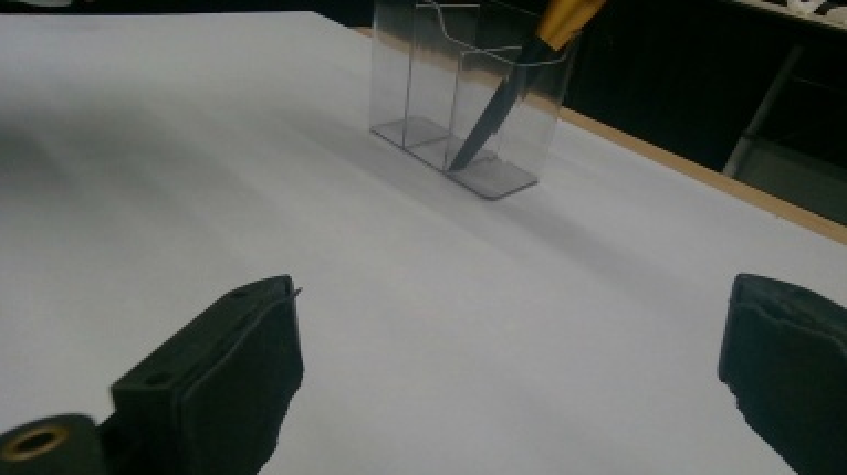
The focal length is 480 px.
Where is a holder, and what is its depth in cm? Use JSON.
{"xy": [445, 45], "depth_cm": 28.4}
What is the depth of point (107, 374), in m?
0.166
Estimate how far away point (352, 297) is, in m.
0.218
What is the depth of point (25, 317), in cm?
17.8
